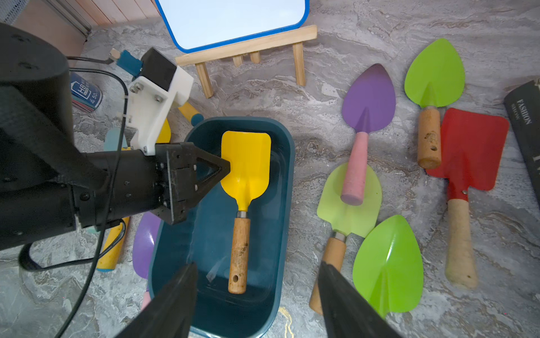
### To increase the distance from the wooden handle seen at x=462, y=276, which vertical direction in the image should the gripper take?
up

### The purple shovel seen at x=368, y=109 is the target. Which way does the wooden handle seen at x=462, y=276 have to move in the image to reach it, right or left?
left

### Would a 10 centimetres forward shift leave the gripper's fingertips short of the purple shovel seen at x=368, y=109? Write 1 for yes and 0 for no.
1

### To reach the purple shovel seen at x=368, y=109, which is stationary, would the wooden handle seen at x=462, y=276 move closer to the camera or farther from the camera?
farther

### To bring the purple shovel seen at x=368, y=109 over to the wooden handle seen at x=462, y=276, does the robot need to move it down or up in the image?
down

